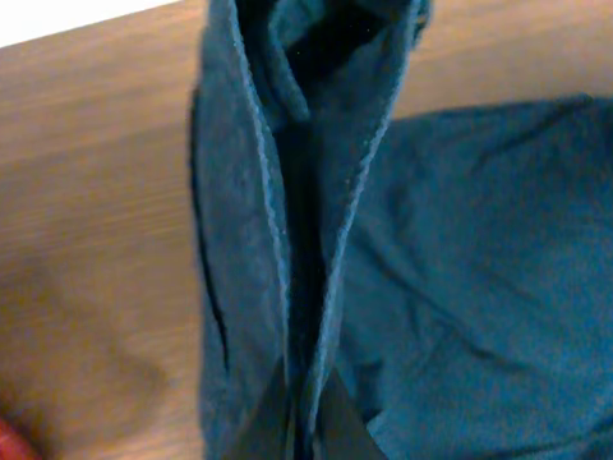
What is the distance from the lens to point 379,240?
0.982 ft

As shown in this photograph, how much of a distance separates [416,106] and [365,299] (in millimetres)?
166

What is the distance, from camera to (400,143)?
12.80 inches

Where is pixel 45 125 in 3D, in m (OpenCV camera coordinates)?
(-0.245, -0.098, 0.387)

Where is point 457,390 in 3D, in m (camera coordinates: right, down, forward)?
(0.095, 0.100, 0.257)

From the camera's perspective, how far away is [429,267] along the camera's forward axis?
290mm

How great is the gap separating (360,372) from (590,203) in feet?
0.665

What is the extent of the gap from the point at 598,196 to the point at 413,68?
17.5 cm

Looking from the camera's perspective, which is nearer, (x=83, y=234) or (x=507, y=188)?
(x=507, y=188)

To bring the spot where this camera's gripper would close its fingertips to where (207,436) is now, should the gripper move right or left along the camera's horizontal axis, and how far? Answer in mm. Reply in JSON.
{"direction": "left", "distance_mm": 65}

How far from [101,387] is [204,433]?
0.277 feet

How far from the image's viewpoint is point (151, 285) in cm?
31.6

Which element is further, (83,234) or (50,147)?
(50,147)

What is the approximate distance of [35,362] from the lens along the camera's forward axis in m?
0.307

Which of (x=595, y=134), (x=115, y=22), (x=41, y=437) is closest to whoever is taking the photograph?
(x=41, y=437)

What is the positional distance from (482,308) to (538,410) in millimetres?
67

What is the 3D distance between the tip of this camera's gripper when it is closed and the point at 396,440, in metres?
0.191

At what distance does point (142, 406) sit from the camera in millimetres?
285

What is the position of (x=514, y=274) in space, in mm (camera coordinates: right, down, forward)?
(142, 30, 281)

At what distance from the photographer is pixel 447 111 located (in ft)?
1.091

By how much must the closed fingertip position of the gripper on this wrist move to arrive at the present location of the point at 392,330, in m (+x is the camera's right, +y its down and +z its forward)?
(0.058, 0.033, 0.182)

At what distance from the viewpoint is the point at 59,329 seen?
1.030ft

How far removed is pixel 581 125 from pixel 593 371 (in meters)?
0.182

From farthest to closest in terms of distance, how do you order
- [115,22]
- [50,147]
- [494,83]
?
[115,22], [50,147], [494,83]

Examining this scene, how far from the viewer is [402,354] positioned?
0.270 m

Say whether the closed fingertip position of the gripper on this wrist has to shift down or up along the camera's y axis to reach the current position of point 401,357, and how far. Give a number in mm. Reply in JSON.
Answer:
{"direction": "down", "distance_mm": 49}
